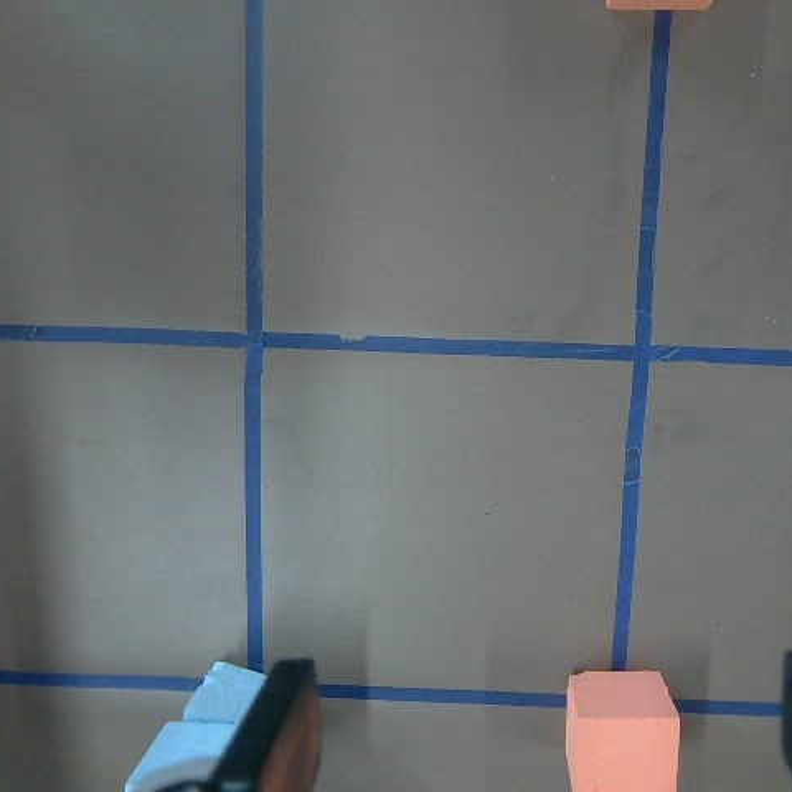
Compute the lateral displacement of the orange cube near (622,718) from the center of the fingertips.
A. 6.9 centimeters right
B. 6.9 centimeters left
A
How far does the orange cube near (622,718) lie from the point of view of this shot?
A. 29.1 centimeters
B. 46.7 centimeters
B
Give the up/down error between the gripper's forward axis and the orange cube near (622,718), measured in the wrist camera view.
A. 17.2 centimeters up
B. 17.2 centimeters down
B
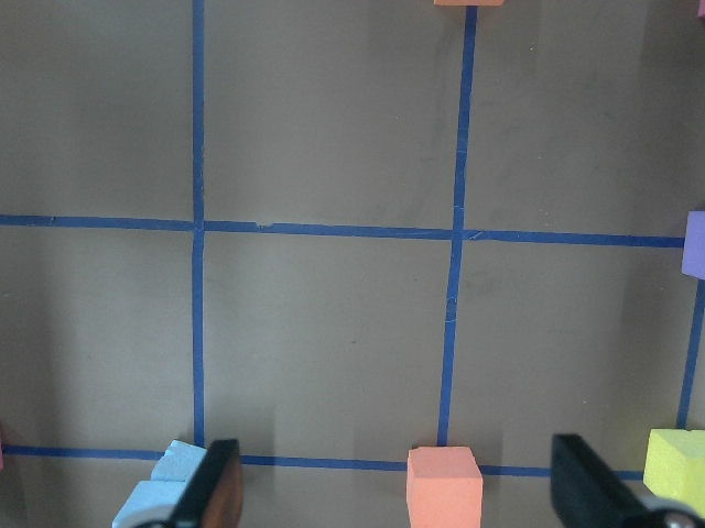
Compute the lateral displacement of the orange cube near (444,477) from the center of the fingertips.
A. 6.9 centimeters right
B. 6.9 centimeters left
A
How far does the orange cube near (444,477) lie from the point of view of this shot?
A. 21.6 centimeters
B. 10.0 centimeters
C. 101.1 centimeters
D. 46.8 centimeters
D
Give the up/down error between the gripper's forward axis and the orange cube near (444,477), measured in the wrist camera view.
A. 17.1 centimeters down
B. 17.1 centimeters up
A
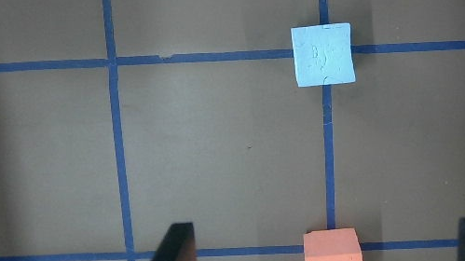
Compute the lateral displacement of the orange cube near (332,251) from the center of the fingertips.
A. 3.2 centimeters left
B. 3.2 centimeters right
B
How far does the orange cube near (332,251) lie from the point of view of this shot?
A. 91.3 centimeters
B. 174.0 centimeters
C. 47.9 centimeters
C
Give the up/down error between the gripper's forward axis and the orange cube near (332,251), measured in the wrist camera view.
A. 17.3 centimeters down
B. 17.3 centimeters up
A
